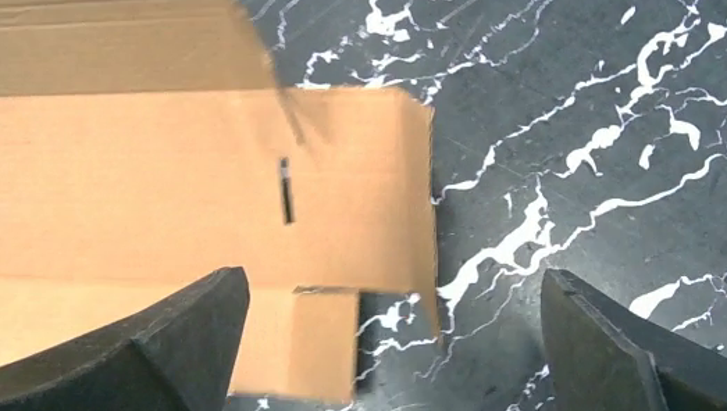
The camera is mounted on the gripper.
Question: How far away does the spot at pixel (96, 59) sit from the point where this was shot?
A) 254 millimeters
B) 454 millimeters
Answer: A

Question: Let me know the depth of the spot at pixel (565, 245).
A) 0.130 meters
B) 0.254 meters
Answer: B

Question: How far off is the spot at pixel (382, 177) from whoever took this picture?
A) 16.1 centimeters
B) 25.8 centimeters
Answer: B

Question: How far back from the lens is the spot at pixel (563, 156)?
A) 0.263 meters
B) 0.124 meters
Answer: A

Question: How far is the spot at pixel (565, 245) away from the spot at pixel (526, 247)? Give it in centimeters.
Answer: 1.7 centimeters

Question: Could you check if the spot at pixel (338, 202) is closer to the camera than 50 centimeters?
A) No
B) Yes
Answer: B

